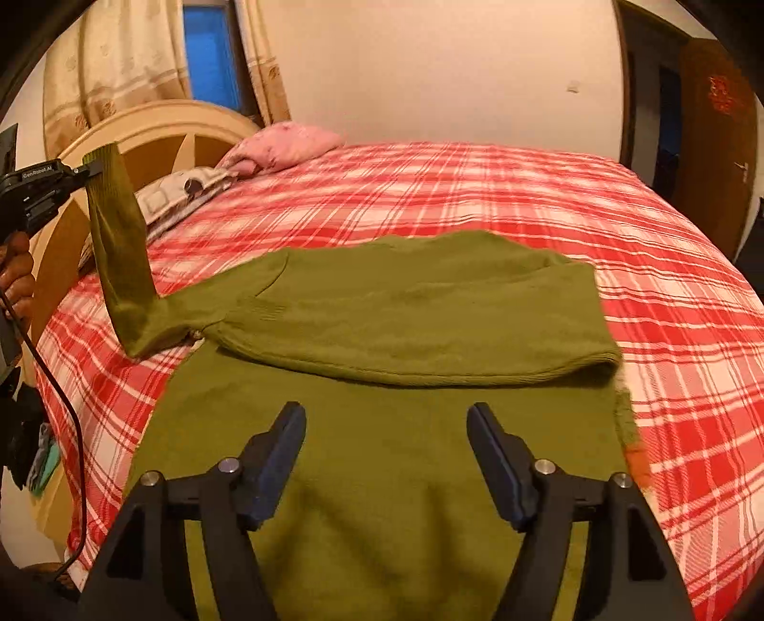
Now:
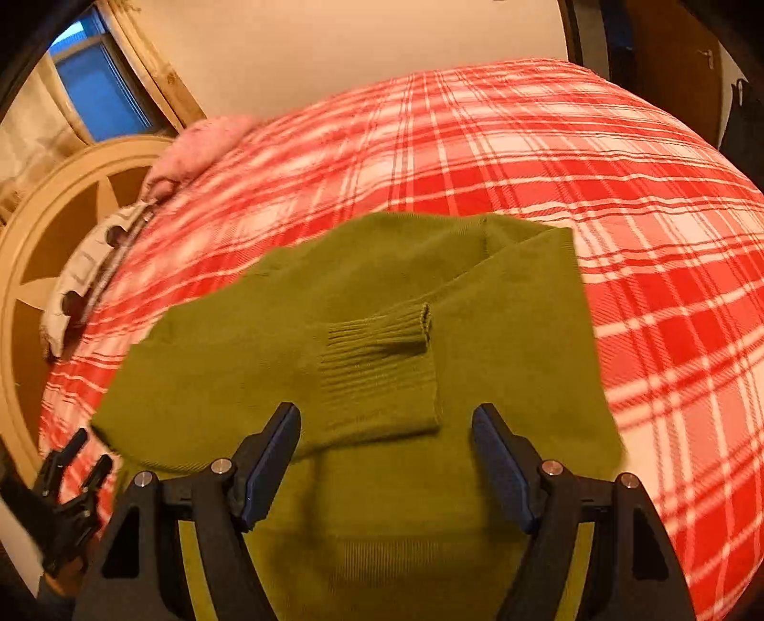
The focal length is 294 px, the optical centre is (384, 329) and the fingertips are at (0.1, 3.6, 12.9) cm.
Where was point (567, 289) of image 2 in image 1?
[588, 297]
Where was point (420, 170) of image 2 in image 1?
[502, 217]
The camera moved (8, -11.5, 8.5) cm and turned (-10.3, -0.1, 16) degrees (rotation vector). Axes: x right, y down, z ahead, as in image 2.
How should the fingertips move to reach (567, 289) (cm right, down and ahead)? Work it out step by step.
Same point in image 1: (588, 297)
Lens distortion: too large to triangulate
Depth by eye ≈ 14.2 cm
Right of the camera ≈ 10.4 cm
Down from the camera ≈ -2.2 cm
Offset = (right, down, depth) - fingertips = (10.4, -2.2, 14.2) - (0.1, 3.6, 12.9) = (10.3, -5.8, 1.3) cm
Between the fingers? no
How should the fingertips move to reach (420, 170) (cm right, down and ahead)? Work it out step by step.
Same point in image 1: (502, 217)
Lens distortion: too large to triangulate
Depth by eye ≈ 28.5 cm
Right of the camera ≈ 3.9 cm
Down from the camera ≈ -17.3 cm
Offset = (right, down, depth) - fingertips = (3.9, -17.3, 28.5) - (0.1, 3.6, 12.9) = (3.8, -20.9, 15.6) cm
Between the fingers? no
